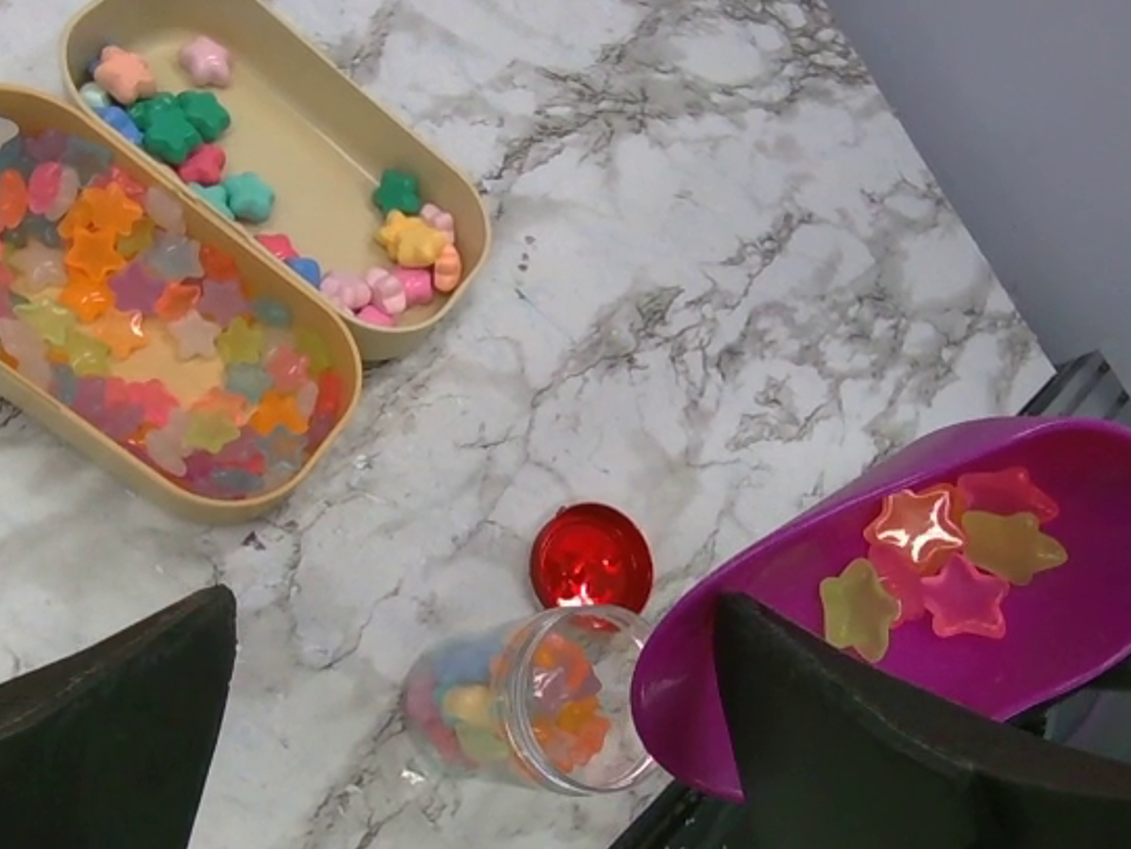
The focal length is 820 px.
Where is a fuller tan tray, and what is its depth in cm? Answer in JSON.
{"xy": [34, 109], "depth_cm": 31.4}
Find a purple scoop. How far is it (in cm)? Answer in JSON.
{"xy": [1094, 609], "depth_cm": 16.9}
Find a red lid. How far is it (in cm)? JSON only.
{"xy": [592, 557], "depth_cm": 41.4}
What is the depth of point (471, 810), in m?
0.362
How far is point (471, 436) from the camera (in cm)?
40.6
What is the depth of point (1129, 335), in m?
0.631
